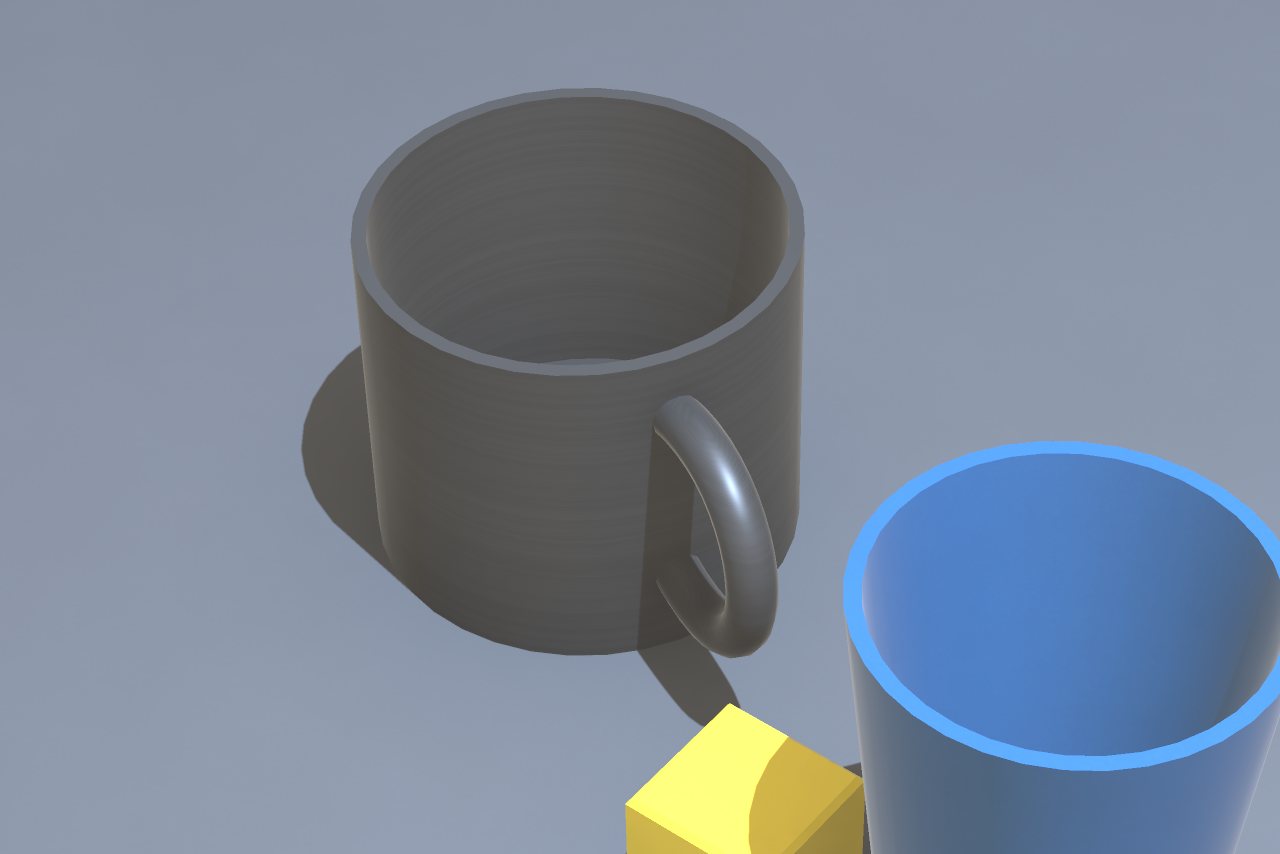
Q: Can you tell how far the point at (1151, 789) is from the camera?
A: Around 50.3 cm.
Q: Can you tell how far the mug near (597, 451) is from the camera?
A: Around 62.7 cm.
Q: Can you tell how far the point at (787, 508) is from the camera?
A: Around 67.6 cm.
Q: Can you tell how far the point at (809, 452) is from the camera?
A: Around 70.8 cm.
Q: Can you tell how far the point at (604, 219) is from the camera?
A: Around 69.8 cm.
Q: Can you tell how far the point at (423, 481) is from the camera?
A: Around 64.9 cm.
Q: I need to know if the point at (442, 146) is closer than 100 cm to the camera.
A: Yes.
